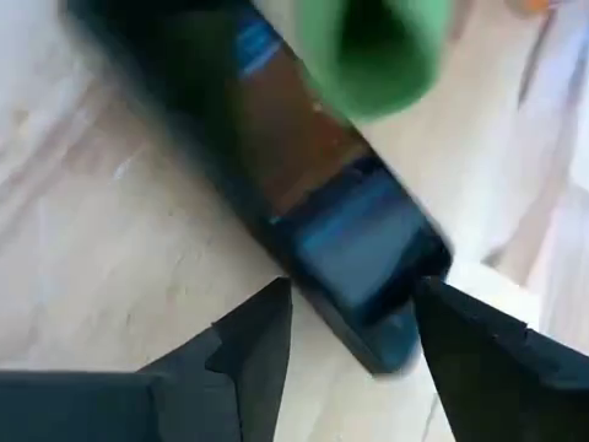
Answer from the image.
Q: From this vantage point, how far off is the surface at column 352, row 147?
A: About 12.0 centimeters
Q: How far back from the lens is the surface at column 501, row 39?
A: About 22.4 centimeters
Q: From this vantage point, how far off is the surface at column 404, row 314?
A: About 11.7 centimeters
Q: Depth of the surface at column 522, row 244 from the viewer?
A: About 20.1 centimeters
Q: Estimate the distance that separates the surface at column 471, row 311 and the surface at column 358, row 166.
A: About 5.6 centimeters
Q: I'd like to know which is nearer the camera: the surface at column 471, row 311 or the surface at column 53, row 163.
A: The surface at column 471, row 311
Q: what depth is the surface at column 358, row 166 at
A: About 12.0 centimeters
